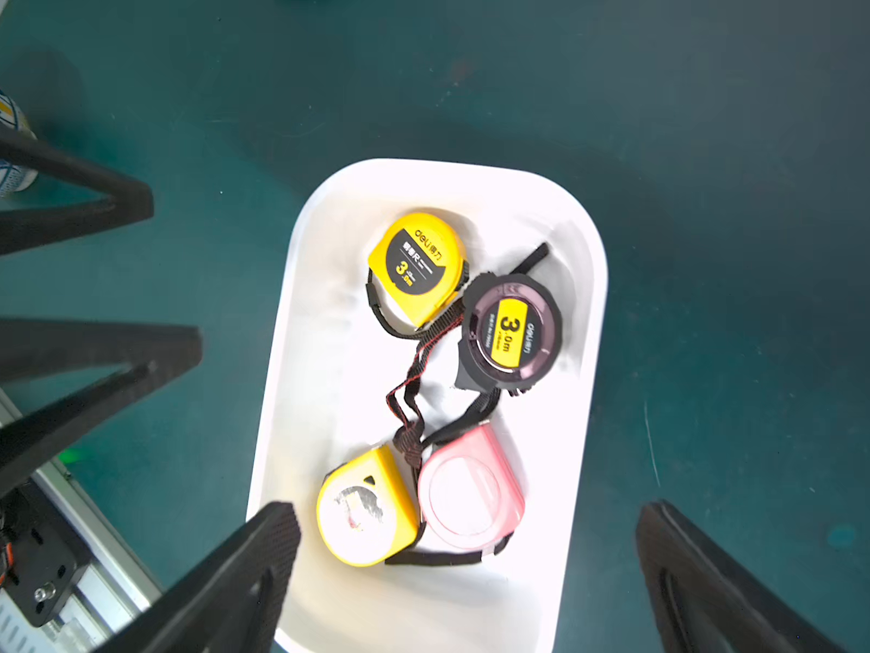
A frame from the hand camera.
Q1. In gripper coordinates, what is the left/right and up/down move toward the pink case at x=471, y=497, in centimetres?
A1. 0.8 cm right; 10.1 cm down

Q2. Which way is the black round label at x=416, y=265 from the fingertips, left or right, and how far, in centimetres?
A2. 2.5 cm left

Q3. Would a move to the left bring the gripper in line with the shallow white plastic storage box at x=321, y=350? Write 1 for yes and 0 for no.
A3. 1

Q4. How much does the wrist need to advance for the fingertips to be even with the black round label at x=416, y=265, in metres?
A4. 0.151 m

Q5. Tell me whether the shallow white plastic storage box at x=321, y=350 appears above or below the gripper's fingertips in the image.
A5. above

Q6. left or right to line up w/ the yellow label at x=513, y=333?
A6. right

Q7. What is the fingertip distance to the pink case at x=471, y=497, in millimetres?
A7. 137 mm

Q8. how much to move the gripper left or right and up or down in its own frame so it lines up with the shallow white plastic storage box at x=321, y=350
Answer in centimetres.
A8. 8.6 cm left; 3.1 cm down

